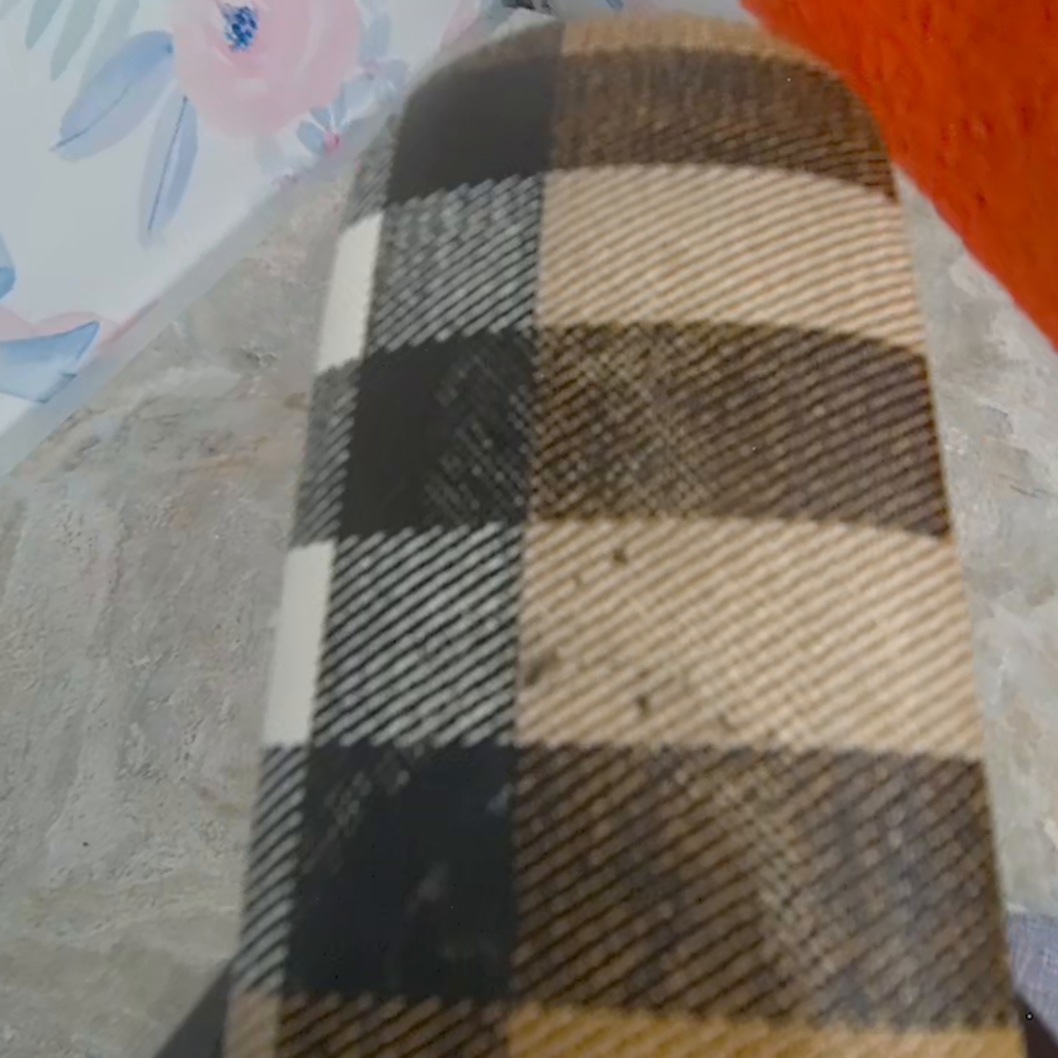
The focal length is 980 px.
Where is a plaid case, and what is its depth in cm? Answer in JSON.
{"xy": [620, 1014], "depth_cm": 6.6}
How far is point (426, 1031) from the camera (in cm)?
6.7
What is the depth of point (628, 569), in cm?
7.7
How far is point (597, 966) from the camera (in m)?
0.067
